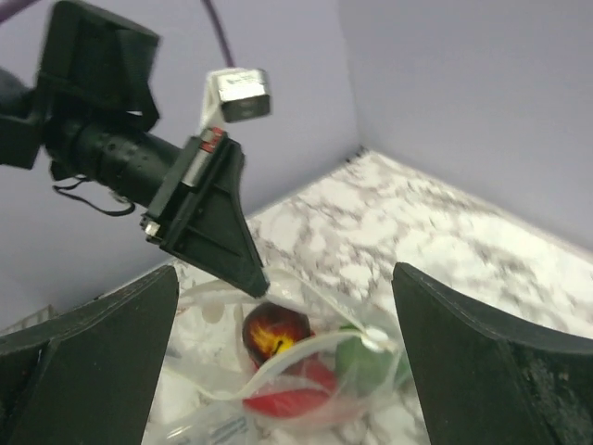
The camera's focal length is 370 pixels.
1. Tell which is farther away: the bag seen at (278, 370) or pixel (371, 46). Tell me briefly.
Pixel (371, 46), by depth.
2. the depth at pixel (102, 28)? Tell me briefly.
The depth is 235mm.
3. Could you estimate how far the dark red-and-yellow fruit seen at (275, 332) is from the camera? Tell me briefly.
Looks like 364mm.
4. Estimate depth: pixel (438, 333). Tell me briefly.
Around 99mm.
5. Can you tell me whether pixel (390, 133) or pixel (85, 106) is closer to the camera? Tell me briefly.
The nearer one is pixel (85, 106).
